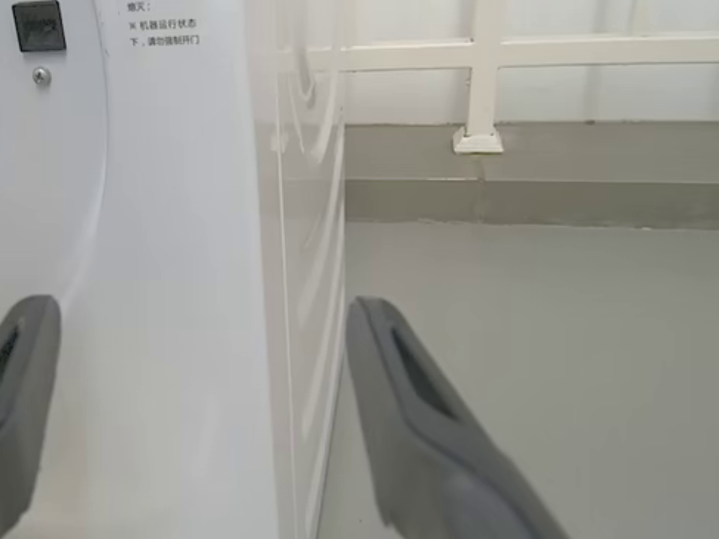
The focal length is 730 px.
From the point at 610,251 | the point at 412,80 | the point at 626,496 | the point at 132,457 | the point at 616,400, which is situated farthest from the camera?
the point at 412,80

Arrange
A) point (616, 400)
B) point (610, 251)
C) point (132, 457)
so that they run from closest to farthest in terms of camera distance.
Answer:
point (132, 457) < point (616, 400) < point (610, 251)

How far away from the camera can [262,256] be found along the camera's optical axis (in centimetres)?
33.0

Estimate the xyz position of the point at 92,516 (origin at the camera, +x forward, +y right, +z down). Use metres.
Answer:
(0.425, -0.163, 0.154)

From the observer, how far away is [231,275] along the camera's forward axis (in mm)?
332

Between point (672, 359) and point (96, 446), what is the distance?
704 mm

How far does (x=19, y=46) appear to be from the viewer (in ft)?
0.98

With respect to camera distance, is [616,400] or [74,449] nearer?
[74,449]

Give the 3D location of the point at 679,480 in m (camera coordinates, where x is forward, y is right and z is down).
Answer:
(0.737, 0.281, 0.190)

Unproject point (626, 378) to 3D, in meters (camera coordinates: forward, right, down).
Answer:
(0.868, 0.278, 0.117)

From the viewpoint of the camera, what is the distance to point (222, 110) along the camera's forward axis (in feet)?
0.96

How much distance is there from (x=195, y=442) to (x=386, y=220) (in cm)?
86.3

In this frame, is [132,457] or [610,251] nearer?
[132,457]

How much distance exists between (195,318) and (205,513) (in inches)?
5.37

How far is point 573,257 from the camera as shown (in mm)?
1112

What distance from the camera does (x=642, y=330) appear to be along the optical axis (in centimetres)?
95.2

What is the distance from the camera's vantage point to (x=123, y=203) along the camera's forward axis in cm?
31.7

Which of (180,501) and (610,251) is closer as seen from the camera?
(180,501)

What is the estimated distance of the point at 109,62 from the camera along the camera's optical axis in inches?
11.20

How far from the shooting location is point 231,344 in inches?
13.86

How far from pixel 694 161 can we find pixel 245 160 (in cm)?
107.6

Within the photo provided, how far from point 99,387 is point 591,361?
65.3 cm

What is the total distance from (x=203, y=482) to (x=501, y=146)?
986 millimetres
